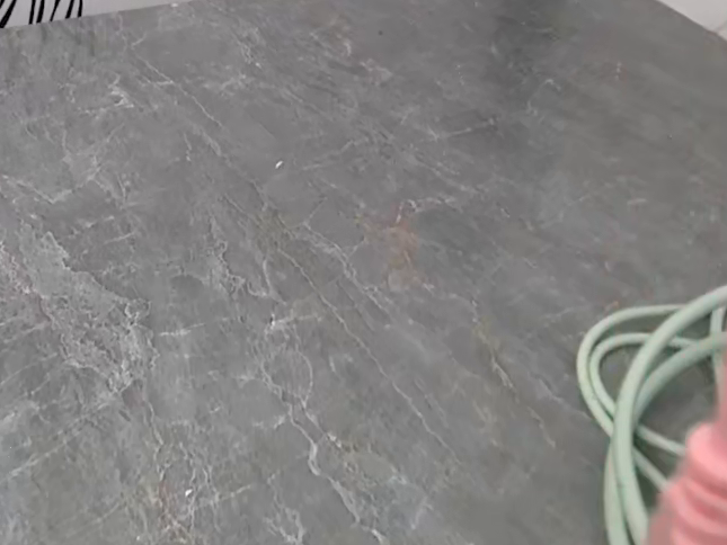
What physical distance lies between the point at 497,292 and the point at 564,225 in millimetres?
61

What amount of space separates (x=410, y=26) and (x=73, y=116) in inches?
9.23

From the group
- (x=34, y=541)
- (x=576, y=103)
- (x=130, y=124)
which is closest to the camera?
(x=34, y=541)

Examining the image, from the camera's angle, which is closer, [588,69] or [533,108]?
[533,108]

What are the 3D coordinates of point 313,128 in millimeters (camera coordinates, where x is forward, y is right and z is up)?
(412, -30, 74)

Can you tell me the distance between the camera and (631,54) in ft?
1.662

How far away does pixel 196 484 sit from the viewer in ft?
0.820

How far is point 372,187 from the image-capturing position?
38.0 centimetres

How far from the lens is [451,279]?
33.9 centimetres

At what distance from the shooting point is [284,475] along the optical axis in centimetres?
25.8

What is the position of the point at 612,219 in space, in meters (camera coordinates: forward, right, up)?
(0.384, 0.113, 0.025)

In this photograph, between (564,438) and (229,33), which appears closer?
(564,438)

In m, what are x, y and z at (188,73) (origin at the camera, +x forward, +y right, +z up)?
(0.441, -0.108, 0.113)

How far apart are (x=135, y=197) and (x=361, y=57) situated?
0.606 feet

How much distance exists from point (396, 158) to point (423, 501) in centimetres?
18.8

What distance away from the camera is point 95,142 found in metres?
0.381

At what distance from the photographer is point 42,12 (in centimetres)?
53.5

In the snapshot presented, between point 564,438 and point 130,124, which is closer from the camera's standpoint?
point 564,438

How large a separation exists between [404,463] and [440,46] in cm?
30.2

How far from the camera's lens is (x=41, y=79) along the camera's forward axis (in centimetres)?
41.9

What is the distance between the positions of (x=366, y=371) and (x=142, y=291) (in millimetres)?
99

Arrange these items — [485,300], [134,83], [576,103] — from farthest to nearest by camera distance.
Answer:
[576,103] > [134,83] > [485,300]

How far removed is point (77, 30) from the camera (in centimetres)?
46.4
